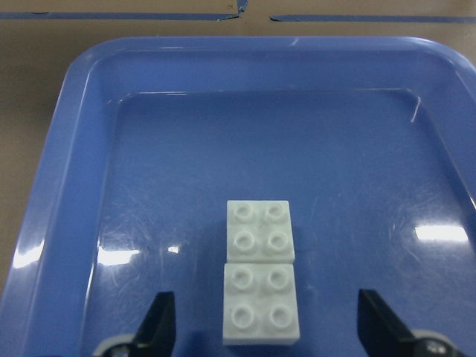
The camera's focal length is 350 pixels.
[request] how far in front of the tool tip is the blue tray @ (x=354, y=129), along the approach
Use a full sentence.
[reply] In the pointing direction, the distance still to close between the jaws and the blue tray @ (x=354, y=129) is 8.4 cm.
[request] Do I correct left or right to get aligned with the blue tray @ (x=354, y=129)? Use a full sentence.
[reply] Relative to the end effector, the blue tray @ (x=354, y=129) falls on the right.
